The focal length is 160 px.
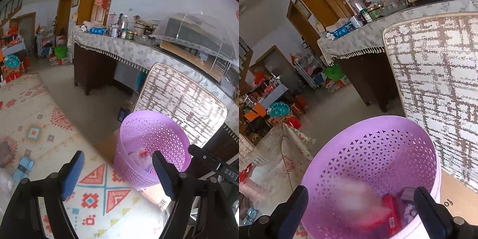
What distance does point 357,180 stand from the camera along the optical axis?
1.054 ft

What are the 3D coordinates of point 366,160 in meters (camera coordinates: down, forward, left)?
(0.085, 0.319, -0.017)

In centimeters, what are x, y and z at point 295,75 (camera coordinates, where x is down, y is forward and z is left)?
(-141.6, 445.8, 192.1)

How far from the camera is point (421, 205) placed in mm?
85

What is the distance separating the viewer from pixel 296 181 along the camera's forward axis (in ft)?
0.988

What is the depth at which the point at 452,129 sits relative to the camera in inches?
13.32

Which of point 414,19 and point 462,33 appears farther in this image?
point 414,19

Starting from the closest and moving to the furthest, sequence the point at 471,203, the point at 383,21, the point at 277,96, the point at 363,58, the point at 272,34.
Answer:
1. the point at 471,203
2. the point at 383,21
3. the point at 363,58
4. the point at 277,96
5. the point at 272,34

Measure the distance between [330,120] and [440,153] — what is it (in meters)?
1.904

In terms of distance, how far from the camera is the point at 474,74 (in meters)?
0.218

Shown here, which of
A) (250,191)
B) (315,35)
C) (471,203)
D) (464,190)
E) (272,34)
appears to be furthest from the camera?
(272,34)

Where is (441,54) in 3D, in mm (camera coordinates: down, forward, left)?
(-135, 260, -160)

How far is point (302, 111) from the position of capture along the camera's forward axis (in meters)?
3.208

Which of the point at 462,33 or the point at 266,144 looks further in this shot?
the point at 266,144

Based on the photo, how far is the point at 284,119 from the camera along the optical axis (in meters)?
2.562

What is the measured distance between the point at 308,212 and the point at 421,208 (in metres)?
0.180

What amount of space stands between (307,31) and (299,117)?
203.9 centimetres

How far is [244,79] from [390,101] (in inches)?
179.93

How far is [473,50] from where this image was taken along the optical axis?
198 millimetres

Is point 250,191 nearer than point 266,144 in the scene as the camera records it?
Yes

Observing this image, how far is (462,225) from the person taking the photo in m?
0.053

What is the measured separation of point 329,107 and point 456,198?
243.4 centimetres

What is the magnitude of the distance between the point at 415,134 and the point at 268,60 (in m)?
5.133
